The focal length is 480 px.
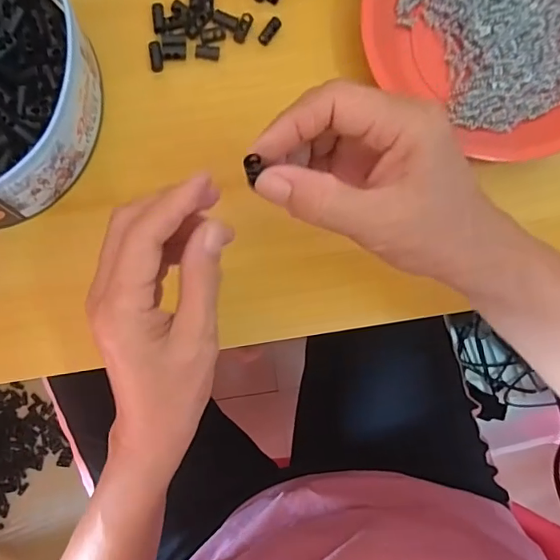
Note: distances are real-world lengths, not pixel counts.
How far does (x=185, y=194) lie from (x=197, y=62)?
18.4cm

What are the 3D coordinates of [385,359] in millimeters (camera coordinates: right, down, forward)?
(104, 84, 505)

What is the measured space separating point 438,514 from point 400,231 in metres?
0.260

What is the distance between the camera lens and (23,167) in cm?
27.5

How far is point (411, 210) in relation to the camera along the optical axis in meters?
0.240

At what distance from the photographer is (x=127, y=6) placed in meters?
0.360

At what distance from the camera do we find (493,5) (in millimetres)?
407

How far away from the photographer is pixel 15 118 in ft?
1.040

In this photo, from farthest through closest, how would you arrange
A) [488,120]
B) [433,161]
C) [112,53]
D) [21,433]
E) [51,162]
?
[21,433] > [488,120] > [112,53] > [51,162] > [433,161]

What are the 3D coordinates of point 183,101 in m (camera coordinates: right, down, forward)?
(-0.076, -0.132, 0.376)

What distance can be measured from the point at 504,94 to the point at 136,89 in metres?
0.269

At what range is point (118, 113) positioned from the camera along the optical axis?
0.358 metres

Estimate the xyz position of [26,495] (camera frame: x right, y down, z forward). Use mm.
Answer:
(-451, 382, 740)

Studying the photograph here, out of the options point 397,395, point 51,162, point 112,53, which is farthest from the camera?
point 397,395

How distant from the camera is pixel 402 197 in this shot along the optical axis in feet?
0.779

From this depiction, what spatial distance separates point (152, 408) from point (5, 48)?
26.5cm

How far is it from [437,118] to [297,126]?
6.0 centimetres

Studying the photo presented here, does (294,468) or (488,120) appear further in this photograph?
(294,468)

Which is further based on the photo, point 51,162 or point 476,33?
point 476,33

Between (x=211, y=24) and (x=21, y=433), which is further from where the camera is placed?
(x=21, y=433)

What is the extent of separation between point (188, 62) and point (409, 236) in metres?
0.228

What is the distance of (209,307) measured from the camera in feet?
0.792

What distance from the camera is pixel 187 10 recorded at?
14.67 inches
